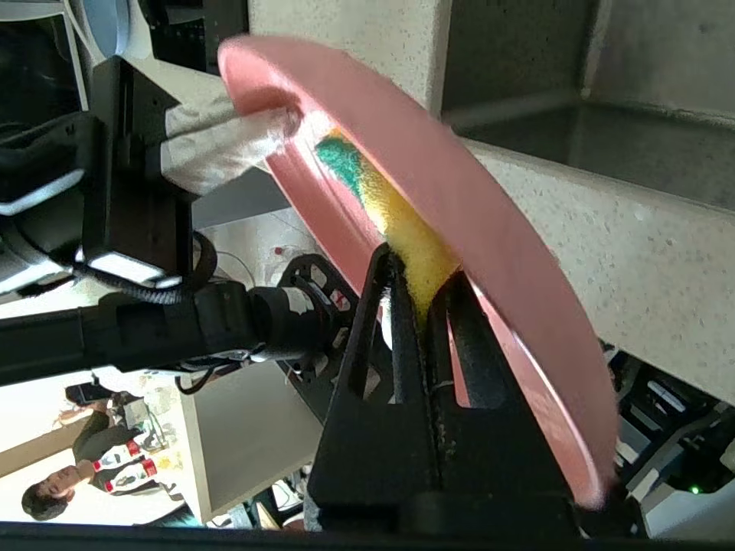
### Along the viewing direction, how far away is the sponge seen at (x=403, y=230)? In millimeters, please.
Roughly 124 mm from the viewpoint.

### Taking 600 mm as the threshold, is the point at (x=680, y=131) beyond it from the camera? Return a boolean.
False

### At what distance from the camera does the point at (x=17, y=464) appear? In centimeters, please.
Looks like 299.6 cm.

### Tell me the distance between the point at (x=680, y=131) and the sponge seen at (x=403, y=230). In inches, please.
Best guess: 17.0 in.

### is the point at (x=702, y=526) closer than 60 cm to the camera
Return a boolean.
False

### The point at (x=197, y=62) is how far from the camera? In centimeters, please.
Looks like 65.9 cm.

